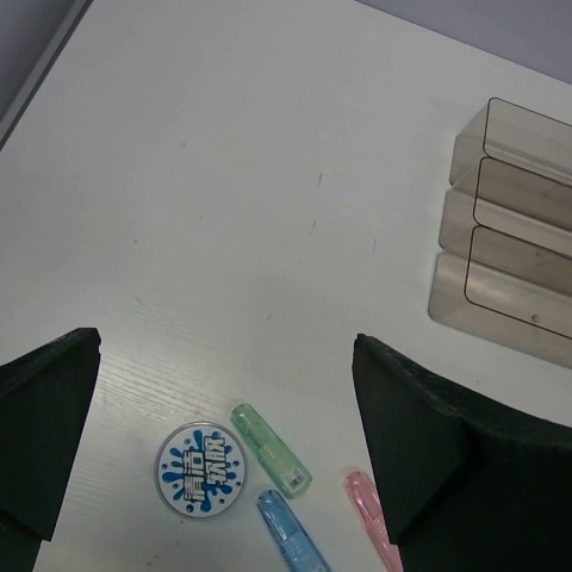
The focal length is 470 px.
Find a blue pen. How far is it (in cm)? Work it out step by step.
Position in the image: (302, 554)
Edges: (278, 544), (302, 528)
Size in the image = sqrt((302 - 278)^2 + (544 - 528)^2) = 29 px
Actual size: about 2.3 cm
Distance = focal length * actual size / size in the image = 470 * 2.3 / 29 = 37.3 cm
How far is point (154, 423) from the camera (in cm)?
38.3
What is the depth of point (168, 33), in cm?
51.0
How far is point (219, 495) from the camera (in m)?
0.31
